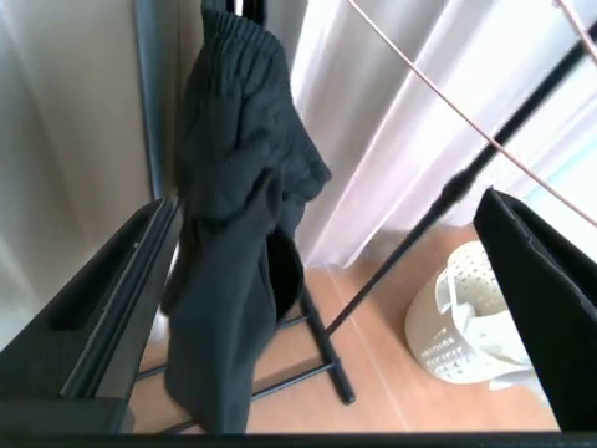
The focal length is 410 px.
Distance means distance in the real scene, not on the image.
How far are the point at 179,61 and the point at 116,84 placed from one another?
0.085 m

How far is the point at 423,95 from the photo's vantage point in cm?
82.3

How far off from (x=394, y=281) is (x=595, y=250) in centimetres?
69.4

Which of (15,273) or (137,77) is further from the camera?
(15,273)

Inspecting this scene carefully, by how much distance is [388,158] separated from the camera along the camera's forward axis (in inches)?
38.42

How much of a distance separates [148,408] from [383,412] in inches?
26.60

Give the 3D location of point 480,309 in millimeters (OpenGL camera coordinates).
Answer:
(637, -298, -1424)

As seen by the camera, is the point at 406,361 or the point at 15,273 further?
the point at 406,361

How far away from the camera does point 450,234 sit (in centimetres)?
169.9

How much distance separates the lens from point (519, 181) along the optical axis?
1.446m

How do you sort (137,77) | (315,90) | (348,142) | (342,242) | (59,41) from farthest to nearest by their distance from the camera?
(342,242), (348,142), (315,90), (137,77), (59,41)

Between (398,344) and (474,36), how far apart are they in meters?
0.977

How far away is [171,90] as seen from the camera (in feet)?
1.833

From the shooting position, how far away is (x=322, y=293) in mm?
1405

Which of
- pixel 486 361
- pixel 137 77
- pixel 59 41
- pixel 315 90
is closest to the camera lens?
pixel 59 41

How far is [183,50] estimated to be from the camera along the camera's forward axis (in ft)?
1.686

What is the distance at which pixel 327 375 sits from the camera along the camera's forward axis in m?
1.245

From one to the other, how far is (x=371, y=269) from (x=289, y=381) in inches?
20.29

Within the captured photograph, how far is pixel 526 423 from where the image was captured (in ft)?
4.276

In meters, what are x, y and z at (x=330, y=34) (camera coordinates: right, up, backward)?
(0.044, 0.264, -0.565)

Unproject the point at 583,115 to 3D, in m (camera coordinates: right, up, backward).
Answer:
(0.835, 0.319, -1.183)

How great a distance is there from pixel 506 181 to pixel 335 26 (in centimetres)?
107.9

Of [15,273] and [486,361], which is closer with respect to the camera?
[15,273]
